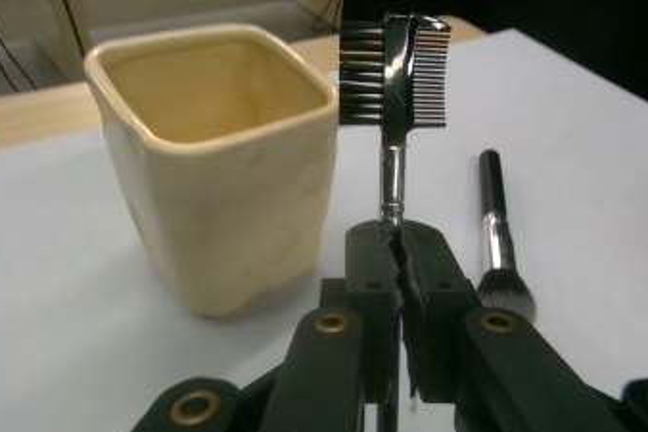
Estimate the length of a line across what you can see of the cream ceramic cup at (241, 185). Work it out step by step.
Actual size ≈ 12.6 cm
Opposite edges: (195, 30), (273, 289)
Size in pixels = √((273 - 195)² + (289 - 30)²) = 270 px
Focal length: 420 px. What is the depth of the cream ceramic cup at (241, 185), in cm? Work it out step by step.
Distance from the camera = focal length × actual size / size in pixels = 420 × 12.6 / 270 = 19.6 cm
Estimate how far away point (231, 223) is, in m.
0.16
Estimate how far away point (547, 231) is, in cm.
29.6
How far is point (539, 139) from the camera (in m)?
0.38
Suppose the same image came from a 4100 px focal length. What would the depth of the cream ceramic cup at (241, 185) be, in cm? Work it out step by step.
Distance from the camera = focal length × actual size / size in pixels = 4100 × 12.6 / 270 = 191.3 cm
